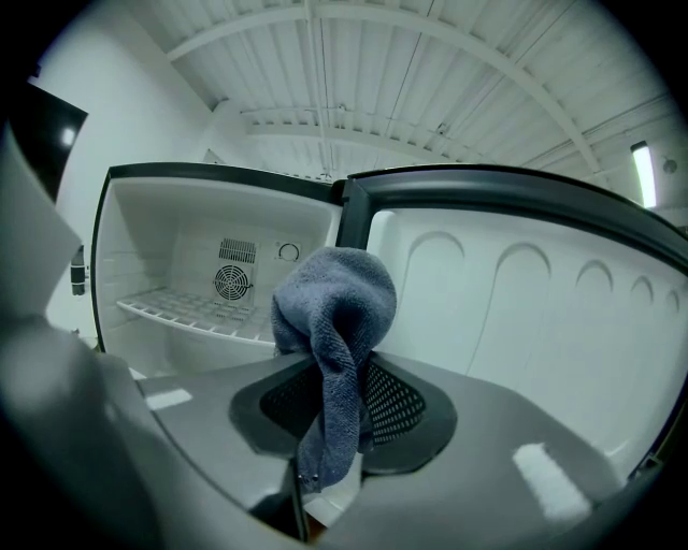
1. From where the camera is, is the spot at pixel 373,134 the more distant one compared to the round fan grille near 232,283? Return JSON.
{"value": true}
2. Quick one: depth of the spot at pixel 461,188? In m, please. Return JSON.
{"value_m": 0.088}
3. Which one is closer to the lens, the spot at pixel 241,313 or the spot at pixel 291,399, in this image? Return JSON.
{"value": "spot at pixel 291,399"}
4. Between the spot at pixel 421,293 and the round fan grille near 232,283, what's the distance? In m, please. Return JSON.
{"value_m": 0.385}
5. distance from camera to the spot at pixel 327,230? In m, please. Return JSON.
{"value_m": 0.198}
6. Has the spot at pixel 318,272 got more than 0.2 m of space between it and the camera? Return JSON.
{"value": false}
